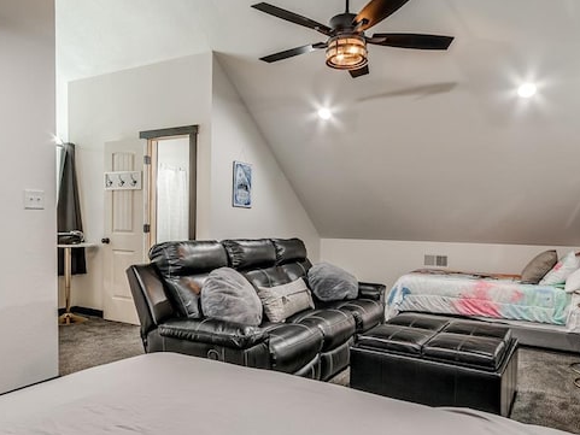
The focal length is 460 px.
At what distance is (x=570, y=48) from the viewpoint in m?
3.45

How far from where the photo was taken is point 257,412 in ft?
4.35

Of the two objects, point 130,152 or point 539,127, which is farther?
point 130,152

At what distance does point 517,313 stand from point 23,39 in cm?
470

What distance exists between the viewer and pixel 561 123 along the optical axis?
4.10 m

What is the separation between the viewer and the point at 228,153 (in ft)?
15.9

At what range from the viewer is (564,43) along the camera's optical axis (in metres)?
3.43

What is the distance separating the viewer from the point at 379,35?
2.79 m

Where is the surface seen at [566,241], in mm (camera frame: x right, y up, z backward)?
(3194, -275, -5344)

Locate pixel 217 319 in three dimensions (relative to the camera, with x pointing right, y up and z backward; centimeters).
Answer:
(-45, -64, -296)

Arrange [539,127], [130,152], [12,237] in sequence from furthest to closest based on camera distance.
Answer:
[130,152] → [539,127] → [12,237]

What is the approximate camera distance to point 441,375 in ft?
8.86

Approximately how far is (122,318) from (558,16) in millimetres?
4933

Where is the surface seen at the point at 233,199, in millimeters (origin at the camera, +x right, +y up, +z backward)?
(-600, 196, -4911)

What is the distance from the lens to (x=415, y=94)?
170 inches

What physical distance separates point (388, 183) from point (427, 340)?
2.78 m

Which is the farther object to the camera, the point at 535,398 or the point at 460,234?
the point at 460,234

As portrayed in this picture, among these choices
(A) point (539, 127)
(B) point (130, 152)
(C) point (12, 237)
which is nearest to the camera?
(C) point (12, 237)

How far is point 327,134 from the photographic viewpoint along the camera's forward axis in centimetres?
509

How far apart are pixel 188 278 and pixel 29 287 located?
3.40 feet

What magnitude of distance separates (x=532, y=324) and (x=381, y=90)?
2640 millimetres

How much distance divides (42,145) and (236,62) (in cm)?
215

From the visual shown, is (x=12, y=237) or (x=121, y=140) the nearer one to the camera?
(x=12, y=237)
